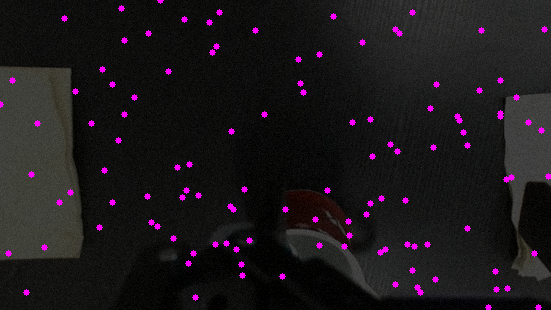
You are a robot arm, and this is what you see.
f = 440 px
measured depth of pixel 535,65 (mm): 351
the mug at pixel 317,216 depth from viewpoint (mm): 332
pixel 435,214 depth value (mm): 386
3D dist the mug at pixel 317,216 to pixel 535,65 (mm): 227
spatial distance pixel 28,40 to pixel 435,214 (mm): 375
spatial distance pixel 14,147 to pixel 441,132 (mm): 363
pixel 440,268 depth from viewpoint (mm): 397
